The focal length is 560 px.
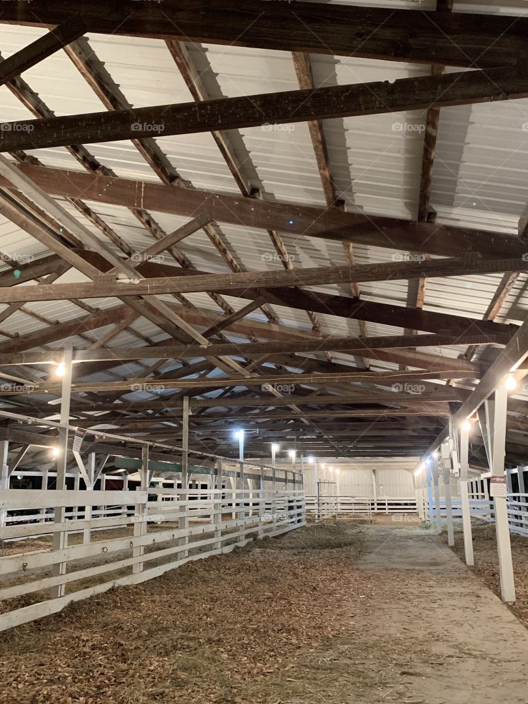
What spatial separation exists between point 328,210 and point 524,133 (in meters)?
2.25

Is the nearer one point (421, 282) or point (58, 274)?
point (421, 282)

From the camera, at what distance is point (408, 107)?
3.52 metres

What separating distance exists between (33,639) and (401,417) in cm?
1465

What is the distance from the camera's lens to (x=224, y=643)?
5.59 metres

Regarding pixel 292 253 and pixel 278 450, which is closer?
pixel 292 253

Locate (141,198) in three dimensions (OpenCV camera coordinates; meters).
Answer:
(-1.42, -1.77, 6.48)

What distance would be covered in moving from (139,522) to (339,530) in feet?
42.6

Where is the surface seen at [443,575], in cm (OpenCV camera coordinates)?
(322, 401, 1011)

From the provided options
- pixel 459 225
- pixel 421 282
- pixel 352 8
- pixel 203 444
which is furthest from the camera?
pixel 203 444

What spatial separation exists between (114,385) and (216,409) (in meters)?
7.63

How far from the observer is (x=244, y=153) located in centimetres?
557

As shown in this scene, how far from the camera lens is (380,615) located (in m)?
6.81

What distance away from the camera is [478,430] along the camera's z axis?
726 inches

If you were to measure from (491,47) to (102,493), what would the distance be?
22.6 feet

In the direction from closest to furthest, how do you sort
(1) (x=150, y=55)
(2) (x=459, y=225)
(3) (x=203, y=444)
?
1. (1) (x=150, y=55)
2. (2) (x=459, y=225)
3. (3) (x=203, y=444)

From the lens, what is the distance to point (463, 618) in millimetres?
6680

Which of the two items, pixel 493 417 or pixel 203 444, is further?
pixel 203 444

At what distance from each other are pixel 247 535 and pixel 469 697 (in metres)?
12.6

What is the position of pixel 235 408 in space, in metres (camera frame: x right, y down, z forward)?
(-0.95, 1.89, 18.82)

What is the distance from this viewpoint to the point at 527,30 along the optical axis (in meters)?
3.41

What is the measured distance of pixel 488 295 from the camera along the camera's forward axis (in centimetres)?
739

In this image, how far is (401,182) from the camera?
17.5ft
